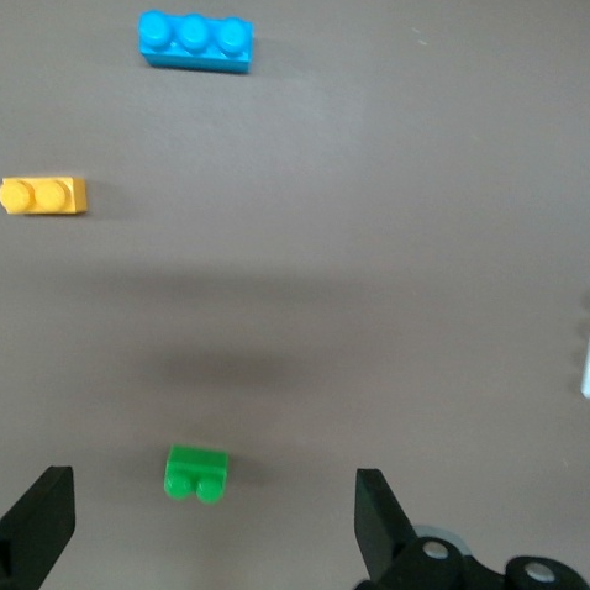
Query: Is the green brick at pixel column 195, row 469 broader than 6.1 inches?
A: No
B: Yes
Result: A
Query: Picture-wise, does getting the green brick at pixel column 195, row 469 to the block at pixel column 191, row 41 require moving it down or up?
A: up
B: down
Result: A
